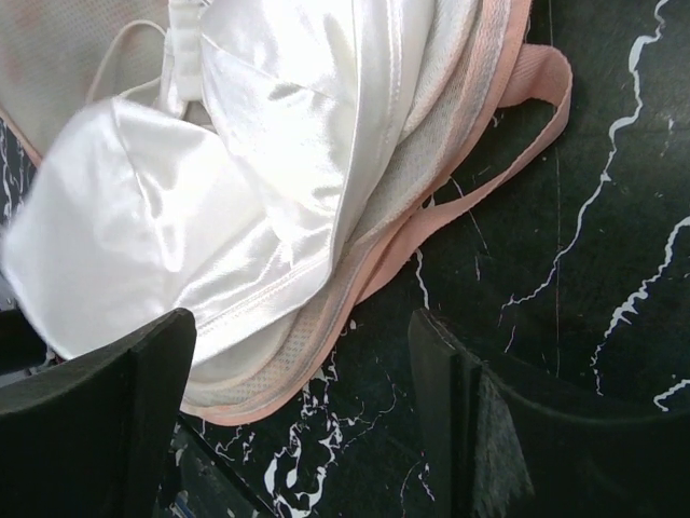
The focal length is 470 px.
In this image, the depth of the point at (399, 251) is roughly 0.201 m.
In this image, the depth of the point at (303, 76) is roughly 0.166 m.
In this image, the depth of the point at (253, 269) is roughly 0.222 m.
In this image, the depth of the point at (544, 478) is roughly 0.066 m.
